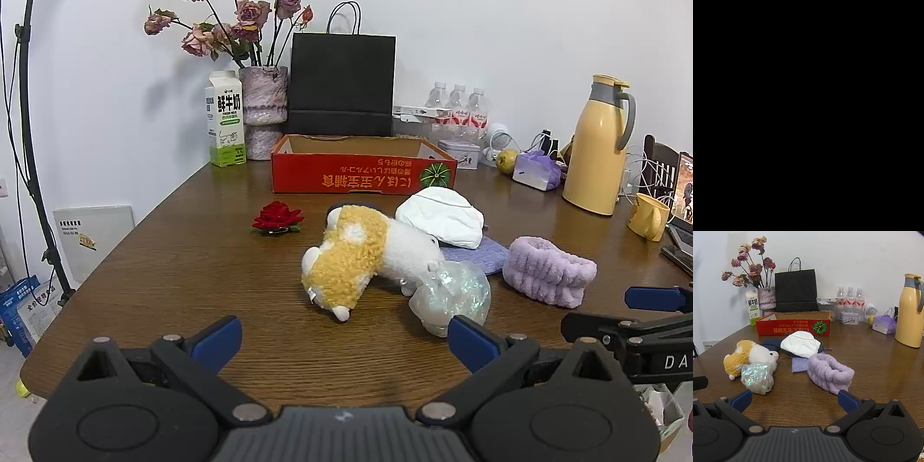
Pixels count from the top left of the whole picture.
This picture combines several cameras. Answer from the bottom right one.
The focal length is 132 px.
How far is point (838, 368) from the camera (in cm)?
22.7
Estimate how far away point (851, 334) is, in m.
0.526
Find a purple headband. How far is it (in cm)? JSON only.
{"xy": [828, 371], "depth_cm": 21.5}
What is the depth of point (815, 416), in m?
0.195
